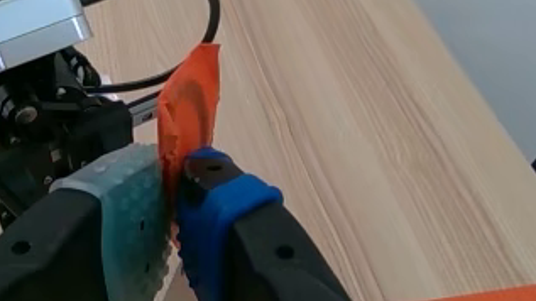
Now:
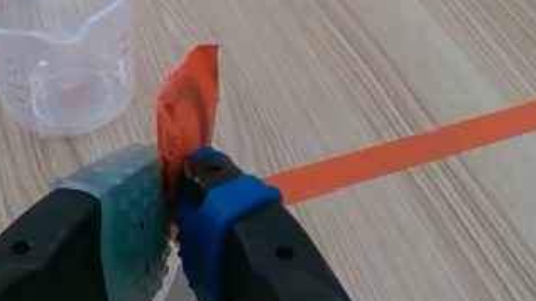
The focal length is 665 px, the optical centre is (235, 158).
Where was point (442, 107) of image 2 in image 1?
[394, 288]
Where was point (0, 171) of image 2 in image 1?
hidden
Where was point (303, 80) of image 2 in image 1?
hidden
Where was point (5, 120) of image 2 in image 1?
hidden
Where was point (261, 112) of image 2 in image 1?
hidden
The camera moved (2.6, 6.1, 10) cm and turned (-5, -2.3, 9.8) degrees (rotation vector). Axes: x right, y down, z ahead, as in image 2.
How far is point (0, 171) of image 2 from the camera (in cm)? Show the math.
In image 1: hidden, so can't triangulate
Depth ≈ 35.6 cm
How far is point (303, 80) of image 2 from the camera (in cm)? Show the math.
In image 1: hidden, so can't triangulate
Depth ≈ 40.0 cm
